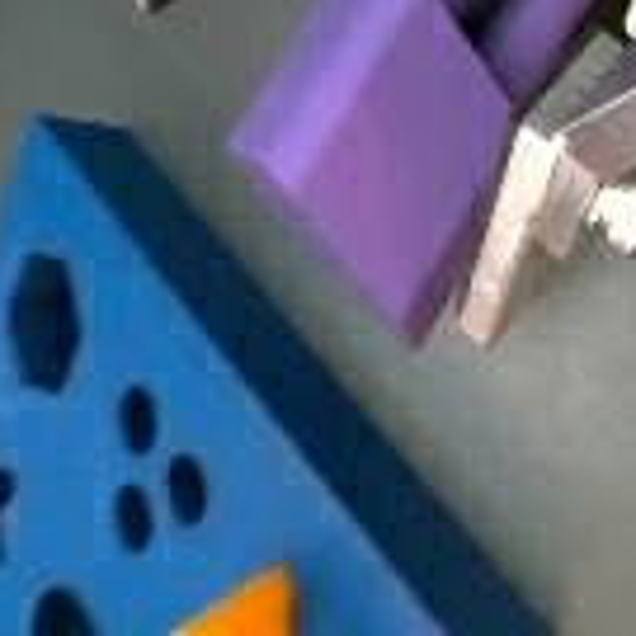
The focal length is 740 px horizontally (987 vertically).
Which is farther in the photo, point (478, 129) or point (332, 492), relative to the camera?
point (332, 492)

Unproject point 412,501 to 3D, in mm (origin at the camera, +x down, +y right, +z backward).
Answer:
(45, 30, -246)

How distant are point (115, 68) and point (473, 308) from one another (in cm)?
23.5

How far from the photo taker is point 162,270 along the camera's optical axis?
9.94 inches

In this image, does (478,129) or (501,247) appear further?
(478,129)

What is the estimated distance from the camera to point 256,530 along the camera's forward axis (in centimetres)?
23.5

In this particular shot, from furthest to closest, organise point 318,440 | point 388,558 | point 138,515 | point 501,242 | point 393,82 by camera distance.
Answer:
point 138,515 → point 318,440 → point 388,558 → point 393,82 → point 501,242

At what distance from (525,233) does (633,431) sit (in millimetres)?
130

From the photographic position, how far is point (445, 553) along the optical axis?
0.772 ft

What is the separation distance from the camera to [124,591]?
264mm

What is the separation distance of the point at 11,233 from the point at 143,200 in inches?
2.18

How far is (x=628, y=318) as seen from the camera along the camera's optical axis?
0.739 ft

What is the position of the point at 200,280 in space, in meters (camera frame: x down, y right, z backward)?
(-0.010, -0.043, -0.264)

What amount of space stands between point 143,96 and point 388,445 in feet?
0.505

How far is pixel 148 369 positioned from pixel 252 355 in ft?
0.121

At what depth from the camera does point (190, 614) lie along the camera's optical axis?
0.819 feet

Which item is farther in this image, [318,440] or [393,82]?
[318,440]

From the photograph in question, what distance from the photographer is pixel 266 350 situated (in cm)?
25.6

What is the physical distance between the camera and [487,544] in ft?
0.820

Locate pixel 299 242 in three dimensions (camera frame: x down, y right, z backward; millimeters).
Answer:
(-22, -7, -279)

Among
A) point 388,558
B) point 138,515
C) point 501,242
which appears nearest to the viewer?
point 501,242

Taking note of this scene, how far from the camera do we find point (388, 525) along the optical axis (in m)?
0.228

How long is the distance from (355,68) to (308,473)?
0.110 meters
